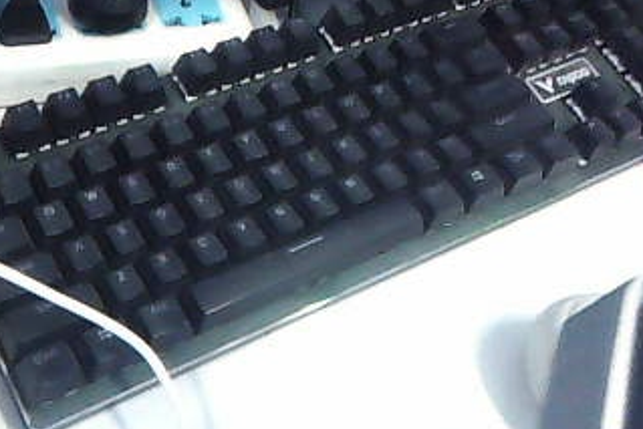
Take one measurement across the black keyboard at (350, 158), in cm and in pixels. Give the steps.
Actual size ≈ 12.8 cm
Endpoints: (308, 24), (387, 274)
Apparent size = √((387 − 308)² + (274 − 24)²) = 262 px
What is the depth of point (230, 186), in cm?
39.3
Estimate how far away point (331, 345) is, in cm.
40.2
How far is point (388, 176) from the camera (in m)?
0.410
